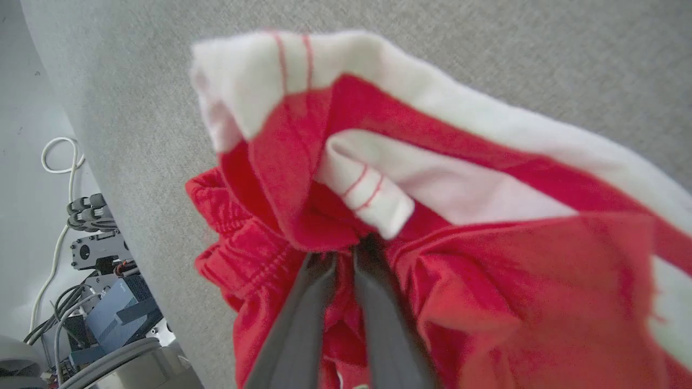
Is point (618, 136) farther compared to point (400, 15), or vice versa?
point (400, 15)

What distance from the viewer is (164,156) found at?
0.14 metres

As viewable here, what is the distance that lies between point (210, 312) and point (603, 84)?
18.9 cm

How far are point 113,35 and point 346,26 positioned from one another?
150 millimetres

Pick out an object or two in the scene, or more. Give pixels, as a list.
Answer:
- garment [486, 270]

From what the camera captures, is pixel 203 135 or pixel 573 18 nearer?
pixel 573 18

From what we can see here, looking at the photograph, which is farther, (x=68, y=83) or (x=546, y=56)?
(x=68, y=83)

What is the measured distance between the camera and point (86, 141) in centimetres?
16.4

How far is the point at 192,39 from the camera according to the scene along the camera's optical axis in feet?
0.43

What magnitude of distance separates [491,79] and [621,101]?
42mm

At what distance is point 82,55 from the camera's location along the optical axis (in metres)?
0.17

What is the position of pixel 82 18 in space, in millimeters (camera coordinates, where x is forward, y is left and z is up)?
(167, 177, 118)

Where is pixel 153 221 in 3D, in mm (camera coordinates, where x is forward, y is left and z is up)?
(142, 104, -16)

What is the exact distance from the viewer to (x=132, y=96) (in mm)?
146

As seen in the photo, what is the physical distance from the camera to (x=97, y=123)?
6.25 inches

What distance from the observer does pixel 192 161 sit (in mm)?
131

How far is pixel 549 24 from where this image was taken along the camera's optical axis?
3.59 inches

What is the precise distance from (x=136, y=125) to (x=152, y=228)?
0.192ft
